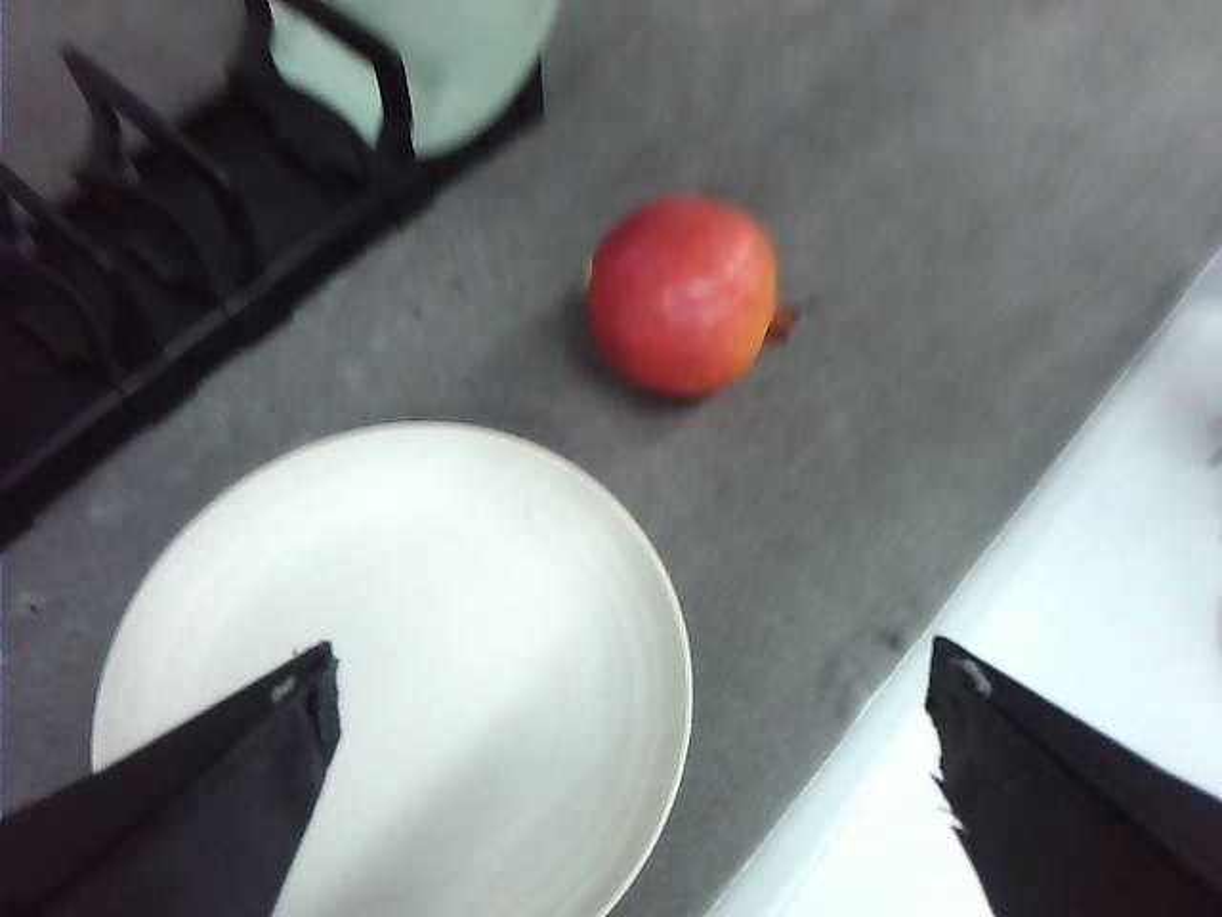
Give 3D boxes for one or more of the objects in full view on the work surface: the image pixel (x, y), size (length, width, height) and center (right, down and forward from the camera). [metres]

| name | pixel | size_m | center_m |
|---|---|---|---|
| red pomegranate | [682, 289] | [0.074, 0.070, 0.072] | [0.029, -0.060, 0.367] |

